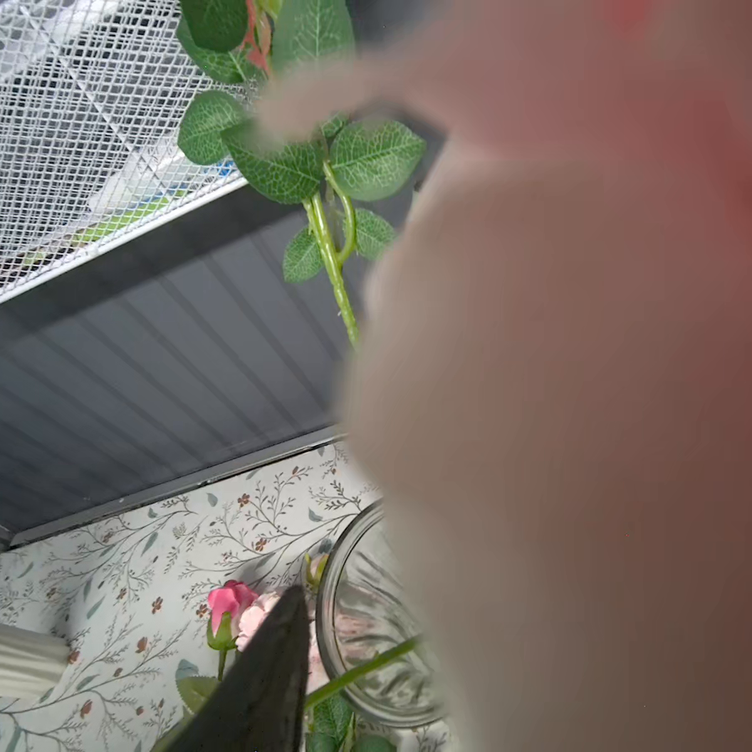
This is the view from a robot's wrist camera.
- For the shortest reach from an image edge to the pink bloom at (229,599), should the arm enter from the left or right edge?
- Left.
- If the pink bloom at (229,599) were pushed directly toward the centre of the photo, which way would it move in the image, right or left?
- Right.
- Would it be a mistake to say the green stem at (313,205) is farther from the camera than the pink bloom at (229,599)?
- Yes.
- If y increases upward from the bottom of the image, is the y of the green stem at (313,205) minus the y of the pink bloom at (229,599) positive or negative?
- Positive.
